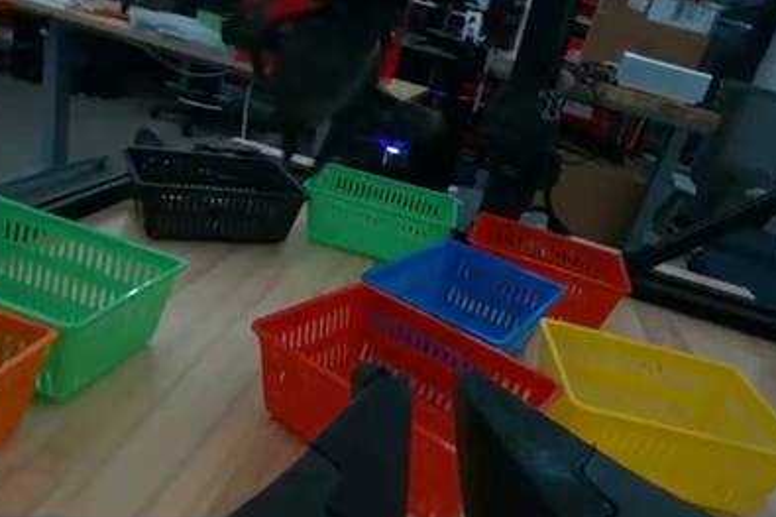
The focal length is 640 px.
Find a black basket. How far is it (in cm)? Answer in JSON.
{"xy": [213, 191], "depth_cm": 57.8}
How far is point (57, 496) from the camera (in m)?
0.286
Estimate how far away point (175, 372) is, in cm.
39.7
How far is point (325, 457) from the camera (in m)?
0.073
